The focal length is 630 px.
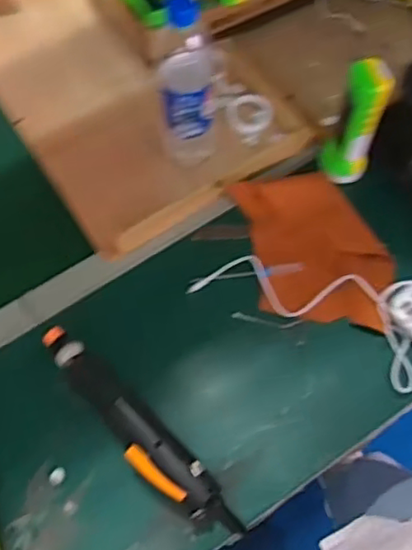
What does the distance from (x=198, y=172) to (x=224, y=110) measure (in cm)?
10.0

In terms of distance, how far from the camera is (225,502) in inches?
24.66

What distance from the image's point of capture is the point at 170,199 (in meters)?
0.752

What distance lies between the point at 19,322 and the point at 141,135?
0.281m

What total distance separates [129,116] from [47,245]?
0.741 feet

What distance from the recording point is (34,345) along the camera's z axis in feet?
2.167

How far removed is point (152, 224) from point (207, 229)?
0.214ft

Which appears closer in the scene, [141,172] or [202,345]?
[202,345]

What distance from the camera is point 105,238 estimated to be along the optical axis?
73.4 cm

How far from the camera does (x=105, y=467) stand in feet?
2.078

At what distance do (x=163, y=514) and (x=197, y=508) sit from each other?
0.138 ft

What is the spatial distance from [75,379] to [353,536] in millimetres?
312

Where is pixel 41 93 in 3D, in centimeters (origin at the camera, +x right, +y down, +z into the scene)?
(-22.1, -24.3, 82.3)

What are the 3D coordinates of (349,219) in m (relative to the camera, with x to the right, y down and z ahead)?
(0.167, -0.065, 0.732)

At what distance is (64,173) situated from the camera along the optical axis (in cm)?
77.3

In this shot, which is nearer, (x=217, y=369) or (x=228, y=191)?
(x=217, y=369)

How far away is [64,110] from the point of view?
81.4 cm

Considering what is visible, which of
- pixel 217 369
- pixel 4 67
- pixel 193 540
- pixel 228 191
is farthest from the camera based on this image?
pixel 4 67

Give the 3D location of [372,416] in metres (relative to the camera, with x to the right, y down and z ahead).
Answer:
(0.173, 0.147, 0.663)

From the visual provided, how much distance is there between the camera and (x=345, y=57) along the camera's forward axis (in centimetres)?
85.3

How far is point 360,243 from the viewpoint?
0.723 metres

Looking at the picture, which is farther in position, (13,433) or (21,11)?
(21,11)

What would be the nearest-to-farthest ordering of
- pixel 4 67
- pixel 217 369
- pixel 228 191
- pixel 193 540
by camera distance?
pixel 193 540, pixel 217 369, pixel 228 191, pixel 4 67
